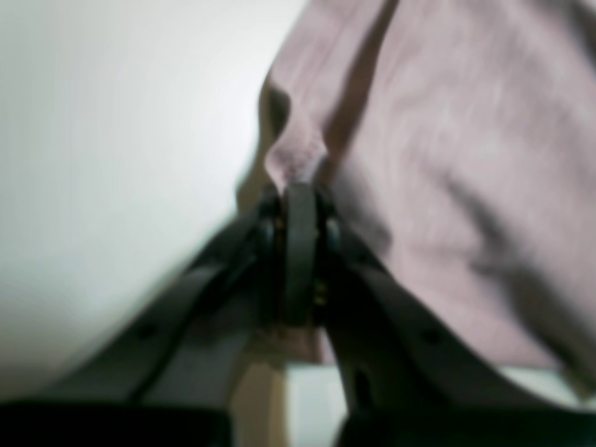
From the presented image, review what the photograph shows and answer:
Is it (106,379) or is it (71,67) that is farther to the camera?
(71,67)

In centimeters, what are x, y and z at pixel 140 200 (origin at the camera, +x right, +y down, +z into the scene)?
(-5.3, -0.8, 11.3)

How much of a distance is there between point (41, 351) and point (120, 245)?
0.133ft

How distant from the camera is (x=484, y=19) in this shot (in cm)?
16.1

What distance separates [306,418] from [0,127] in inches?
5.63

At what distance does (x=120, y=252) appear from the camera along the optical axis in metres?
0.111

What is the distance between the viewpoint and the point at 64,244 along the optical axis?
10.5 centimetres

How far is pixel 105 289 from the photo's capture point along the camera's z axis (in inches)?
4.31

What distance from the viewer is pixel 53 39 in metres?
0.106

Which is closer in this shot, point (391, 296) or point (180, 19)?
point (391, 296)

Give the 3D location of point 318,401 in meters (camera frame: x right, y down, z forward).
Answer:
(0.008, 0.068, 0.129)

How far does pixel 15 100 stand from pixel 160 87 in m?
0.044

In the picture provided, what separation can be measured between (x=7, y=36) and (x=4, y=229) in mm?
61

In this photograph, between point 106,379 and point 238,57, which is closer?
point 106,379

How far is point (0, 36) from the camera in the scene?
102mm

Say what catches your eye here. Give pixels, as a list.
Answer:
- t-shirt [474, 187]

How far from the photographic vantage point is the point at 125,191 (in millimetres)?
111

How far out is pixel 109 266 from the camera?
110 millimetres
